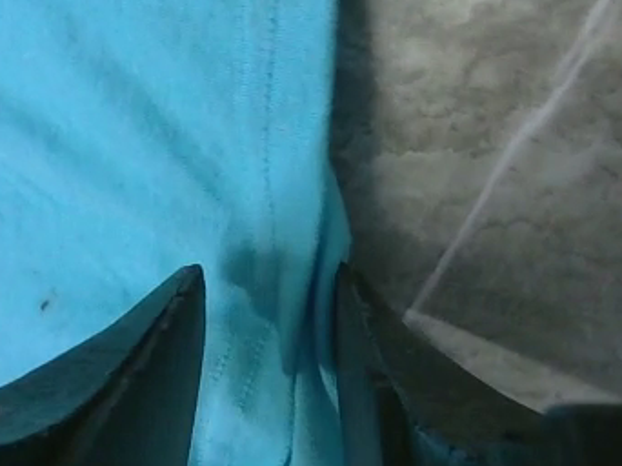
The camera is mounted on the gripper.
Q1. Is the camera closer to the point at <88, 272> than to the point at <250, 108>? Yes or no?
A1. no

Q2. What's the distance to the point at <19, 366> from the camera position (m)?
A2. 0.199 m

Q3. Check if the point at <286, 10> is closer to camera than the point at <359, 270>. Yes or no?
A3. yes

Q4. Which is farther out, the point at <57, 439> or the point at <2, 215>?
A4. the point at <2, 215>

